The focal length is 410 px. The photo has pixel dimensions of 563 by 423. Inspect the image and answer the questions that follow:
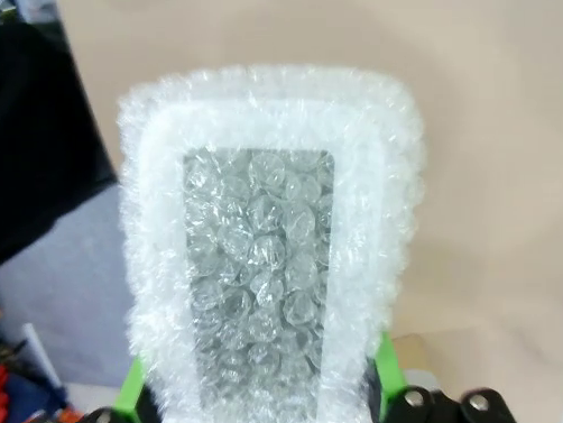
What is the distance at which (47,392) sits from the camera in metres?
2.241

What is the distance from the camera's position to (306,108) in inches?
3.80

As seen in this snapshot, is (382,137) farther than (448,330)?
No

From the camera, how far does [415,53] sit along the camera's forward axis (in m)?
0.354

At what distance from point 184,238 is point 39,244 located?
2061 millimetres

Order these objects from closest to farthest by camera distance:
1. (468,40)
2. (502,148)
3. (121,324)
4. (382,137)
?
(382,137)
(468,40)
(502,148)
(121,324)

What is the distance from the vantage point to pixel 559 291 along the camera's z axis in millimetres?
433

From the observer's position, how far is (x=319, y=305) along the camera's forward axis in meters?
0.106

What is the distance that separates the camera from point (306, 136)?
0.098 m

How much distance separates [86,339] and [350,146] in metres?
2.366

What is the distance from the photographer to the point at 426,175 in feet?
1.328

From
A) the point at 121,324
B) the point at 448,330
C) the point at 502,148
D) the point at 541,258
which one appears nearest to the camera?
the point at 502,148

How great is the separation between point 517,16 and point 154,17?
0.362m

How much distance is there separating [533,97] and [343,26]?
0.666 ft

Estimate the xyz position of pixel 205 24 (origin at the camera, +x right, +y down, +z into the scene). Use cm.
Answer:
(-7.3, -18.7, 37.1)

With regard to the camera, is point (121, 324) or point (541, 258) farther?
point (121, 324)

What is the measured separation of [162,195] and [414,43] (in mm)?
332

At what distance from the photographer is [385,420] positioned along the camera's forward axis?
0.088 m

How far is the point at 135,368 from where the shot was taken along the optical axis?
117 mm

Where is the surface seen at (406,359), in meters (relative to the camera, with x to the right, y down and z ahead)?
(0.158, 0.183, 0.471)

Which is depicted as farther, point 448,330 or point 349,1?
point 448,330

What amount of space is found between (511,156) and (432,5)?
0.567 feet

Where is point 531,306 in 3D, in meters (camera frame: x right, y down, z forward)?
(0.325, 0.118, 0.450)
